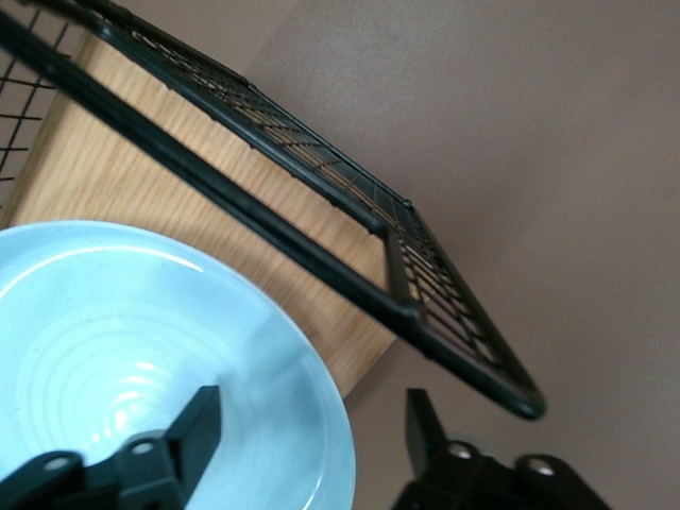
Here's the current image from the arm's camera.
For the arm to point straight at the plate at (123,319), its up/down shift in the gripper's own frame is 0.04 meters up.
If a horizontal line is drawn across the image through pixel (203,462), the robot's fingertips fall above it.
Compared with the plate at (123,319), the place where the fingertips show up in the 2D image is lower.
